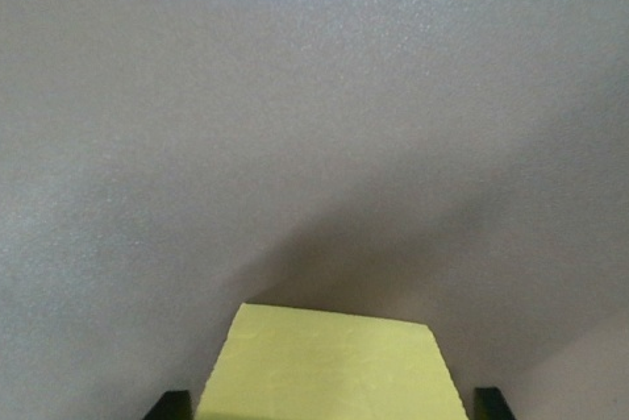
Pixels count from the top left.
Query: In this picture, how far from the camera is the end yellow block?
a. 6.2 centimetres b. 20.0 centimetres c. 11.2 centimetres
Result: c
